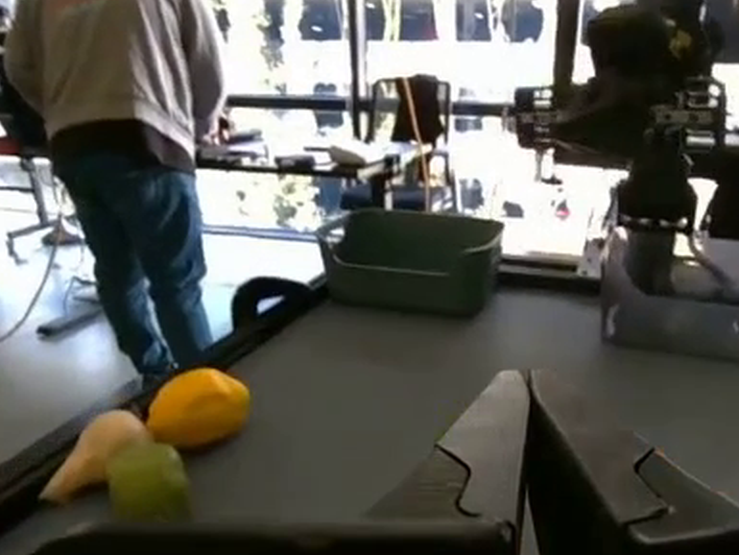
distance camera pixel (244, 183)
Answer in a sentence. It's 375.7 cm away.
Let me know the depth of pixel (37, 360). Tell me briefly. Somewhere near 257.2 cm.
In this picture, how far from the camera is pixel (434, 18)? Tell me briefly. Looks like 327.0 cm.
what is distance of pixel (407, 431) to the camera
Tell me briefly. 46.1 cm or so.
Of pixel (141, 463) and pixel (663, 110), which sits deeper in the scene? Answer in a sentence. Pixel (663, 110) is the farther one.
